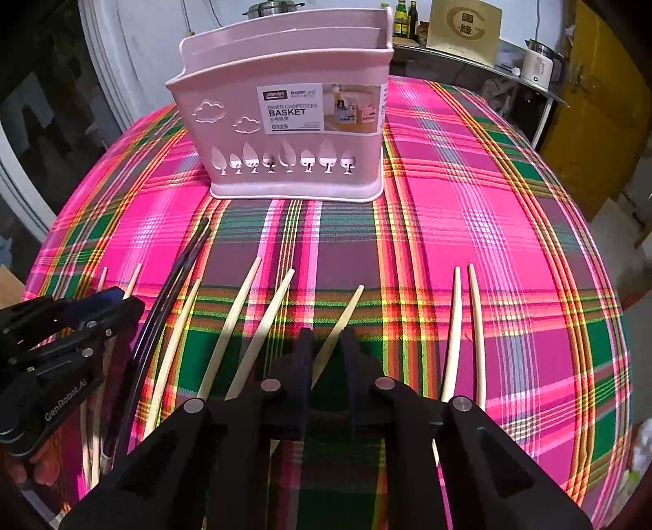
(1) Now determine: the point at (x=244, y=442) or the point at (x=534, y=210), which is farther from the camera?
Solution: The point at (x=534, y=210)
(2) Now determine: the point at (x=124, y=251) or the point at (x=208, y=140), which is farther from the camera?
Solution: The point at (x=124, y=251)
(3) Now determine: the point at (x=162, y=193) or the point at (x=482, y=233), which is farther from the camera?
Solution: The point at (x=162, y=193)
